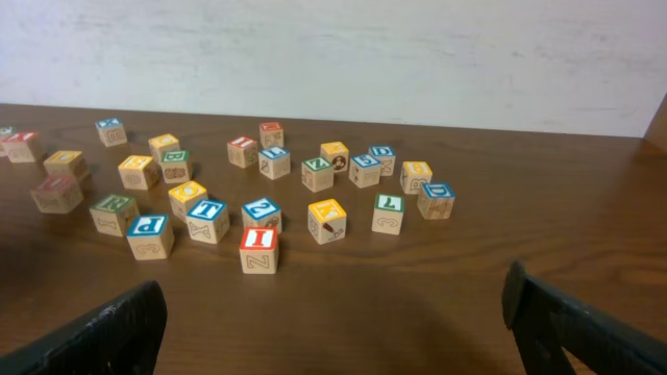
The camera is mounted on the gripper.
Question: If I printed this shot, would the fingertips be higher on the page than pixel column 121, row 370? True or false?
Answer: True

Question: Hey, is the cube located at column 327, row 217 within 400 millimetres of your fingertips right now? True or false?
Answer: True

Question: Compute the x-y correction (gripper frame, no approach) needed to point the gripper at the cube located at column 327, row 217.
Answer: 4 millimetres to the left, 93 millimetres down

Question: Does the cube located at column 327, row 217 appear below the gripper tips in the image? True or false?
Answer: False

